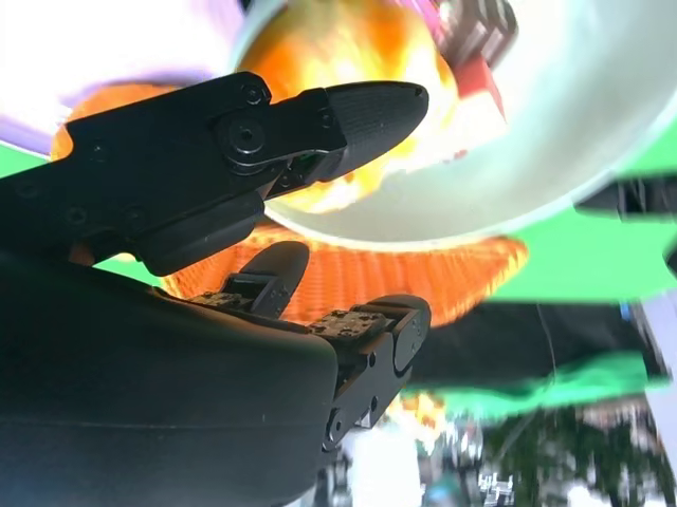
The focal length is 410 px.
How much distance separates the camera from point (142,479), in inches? 2.2
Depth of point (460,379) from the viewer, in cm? 91.8
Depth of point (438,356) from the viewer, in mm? 940
